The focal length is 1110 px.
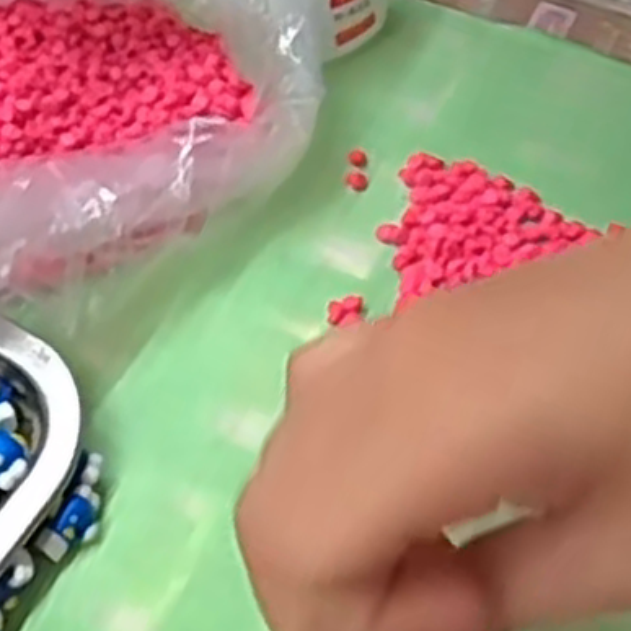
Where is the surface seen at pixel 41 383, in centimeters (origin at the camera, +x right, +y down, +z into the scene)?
(-8.5, 2.1, 34.2)

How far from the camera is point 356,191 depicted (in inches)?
15.77

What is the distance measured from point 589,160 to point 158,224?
0.514 ft

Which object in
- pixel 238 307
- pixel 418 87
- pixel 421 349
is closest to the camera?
pixel 421 349

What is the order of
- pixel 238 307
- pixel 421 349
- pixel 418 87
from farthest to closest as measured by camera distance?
pixel 418 87 → pixel 238 307 → pixel 421 349

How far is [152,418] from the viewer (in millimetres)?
354

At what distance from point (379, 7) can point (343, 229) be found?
94 mm

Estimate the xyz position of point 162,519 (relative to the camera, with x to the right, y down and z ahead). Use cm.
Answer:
(-4.6, 6.0, 33.9)

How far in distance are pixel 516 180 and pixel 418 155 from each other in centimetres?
3.6

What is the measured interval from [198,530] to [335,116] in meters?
0.16

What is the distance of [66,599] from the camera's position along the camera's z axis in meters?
0.33

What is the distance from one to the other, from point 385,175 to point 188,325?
9.2cm

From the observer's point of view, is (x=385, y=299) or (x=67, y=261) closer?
(x=67, y=261)

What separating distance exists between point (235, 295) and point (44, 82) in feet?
0.35

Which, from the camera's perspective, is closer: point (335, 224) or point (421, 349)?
point (421, 349)

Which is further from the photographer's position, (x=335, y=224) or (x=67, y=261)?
(x=335, y=224)

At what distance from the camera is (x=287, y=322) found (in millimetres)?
373

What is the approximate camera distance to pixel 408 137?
41.0 centimetres

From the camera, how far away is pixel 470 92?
41.7 centimetres

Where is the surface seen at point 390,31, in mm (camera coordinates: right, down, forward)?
(31, -114, 441)

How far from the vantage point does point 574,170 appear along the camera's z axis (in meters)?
0.40

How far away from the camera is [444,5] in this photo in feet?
1.46

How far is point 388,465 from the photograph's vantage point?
20.5 cm
